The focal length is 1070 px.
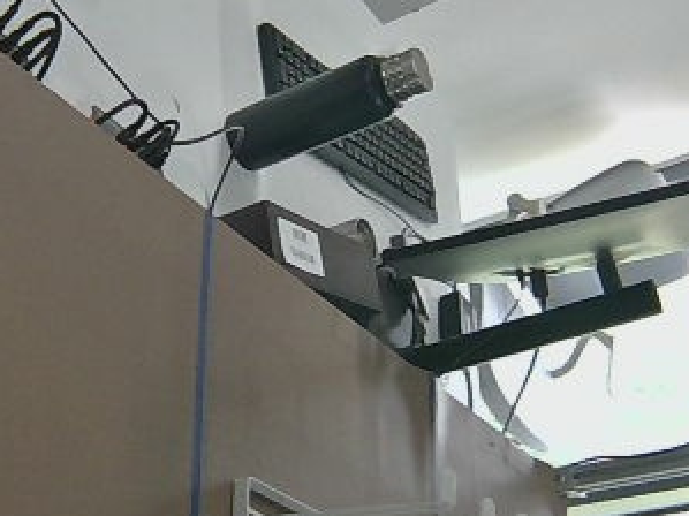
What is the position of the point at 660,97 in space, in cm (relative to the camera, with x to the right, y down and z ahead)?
(79.9, -40.7, 285.0)

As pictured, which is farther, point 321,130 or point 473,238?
point 321,130

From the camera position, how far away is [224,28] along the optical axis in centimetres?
125.3

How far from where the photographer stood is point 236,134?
1168 mm

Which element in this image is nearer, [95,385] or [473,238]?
[95,385]

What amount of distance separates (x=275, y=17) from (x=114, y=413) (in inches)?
30.75

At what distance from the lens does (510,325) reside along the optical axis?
1315 millimetres

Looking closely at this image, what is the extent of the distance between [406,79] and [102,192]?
0.425 meters

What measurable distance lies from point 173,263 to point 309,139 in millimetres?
360

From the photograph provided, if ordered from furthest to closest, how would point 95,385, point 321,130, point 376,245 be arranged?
point 376,245
point 321,130
point 95,385

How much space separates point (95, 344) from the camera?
727 millimetres

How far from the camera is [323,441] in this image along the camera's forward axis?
0.968 m

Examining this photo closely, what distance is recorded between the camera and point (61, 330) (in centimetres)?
70.0

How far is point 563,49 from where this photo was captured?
104.71 inches

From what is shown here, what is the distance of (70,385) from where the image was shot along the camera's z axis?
694 millimetres

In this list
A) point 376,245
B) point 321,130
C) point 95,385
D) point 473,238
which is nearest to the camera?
point 95,385

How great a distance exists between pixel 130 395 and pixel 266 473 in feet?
0.562

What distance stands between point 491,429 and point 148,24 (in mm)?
637

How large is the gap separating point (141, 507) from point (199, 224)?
26.3 centimetres

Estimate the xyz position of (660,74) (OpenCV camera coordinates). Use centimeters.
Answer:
(77.7, -45.3, 277.4)

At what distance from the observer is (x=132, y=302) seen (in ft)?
2.550

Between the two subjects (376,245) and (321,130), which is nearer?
(321,130)

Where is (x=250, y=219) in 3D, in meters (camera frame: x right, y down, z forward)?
(-0.096, -0.038, 1.082)
